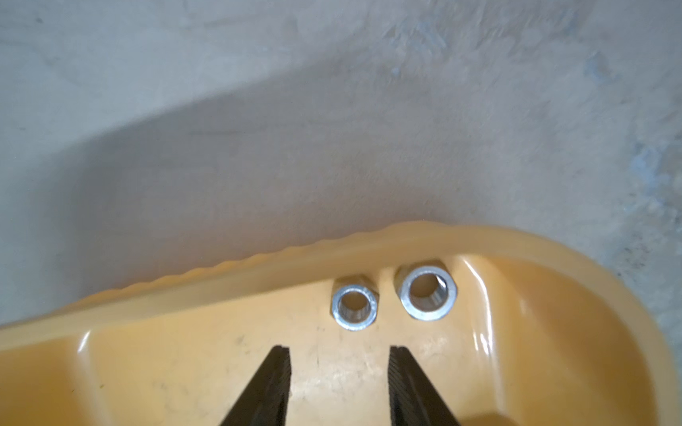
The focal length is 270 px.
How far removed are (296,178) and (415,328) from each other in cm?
9.0

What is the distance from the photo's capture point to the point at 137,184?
0.13 metres

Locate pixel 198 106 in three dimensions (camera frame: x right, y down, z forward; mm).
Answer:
(-67, -46, 125)

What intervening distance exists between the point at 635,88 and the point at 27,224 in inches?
11.63

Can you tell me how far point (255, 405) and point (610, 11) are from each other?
0.18 m

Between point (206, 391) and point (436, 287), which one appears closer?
point (436, 287)

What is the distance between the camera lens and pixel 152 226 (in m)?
0.14

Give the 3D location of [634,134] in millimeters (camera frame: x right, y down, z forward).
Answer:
(126, -31, 116)

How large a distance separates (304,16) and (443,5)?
0.06m

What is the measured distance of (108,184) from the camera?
134mm

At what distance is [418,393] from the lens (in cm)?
7.1

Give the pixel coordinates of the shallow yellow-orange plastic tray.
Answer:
[499,239]

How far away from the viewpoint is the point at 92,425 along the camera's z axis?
150mm

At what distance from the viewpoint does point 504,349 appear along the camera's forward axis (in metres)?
0.13

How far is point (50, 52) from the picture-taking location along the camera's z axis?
12.5 centimetres

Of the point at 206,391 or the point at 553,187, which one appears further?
the point at 206,391

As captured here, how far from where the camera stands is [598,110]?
11.5 centimetres
